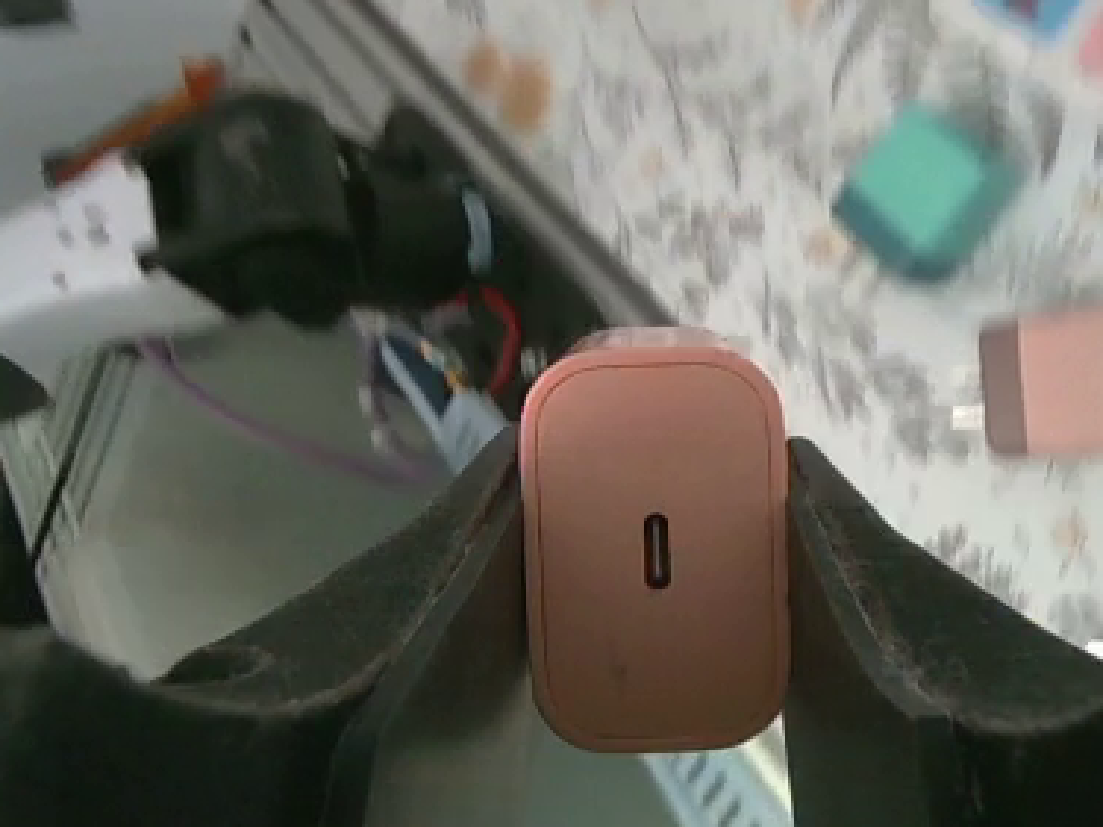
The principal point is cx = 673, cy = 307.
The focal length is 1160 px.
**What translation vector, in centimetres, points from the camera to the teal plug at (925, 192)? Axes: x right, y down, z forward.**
(7.7, -3.5, 35.6)

